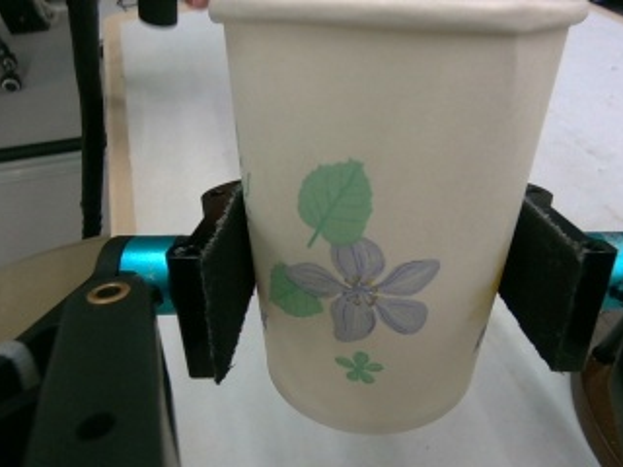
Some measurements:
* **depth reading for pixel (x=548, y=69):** 6.4 centimetres
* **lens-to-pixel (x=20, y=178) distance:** 131.8 centimetres
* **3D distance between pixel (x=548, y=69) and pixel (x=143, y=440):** 7.6 centimetres
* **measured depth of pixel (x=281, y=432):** 16.3 centimetres
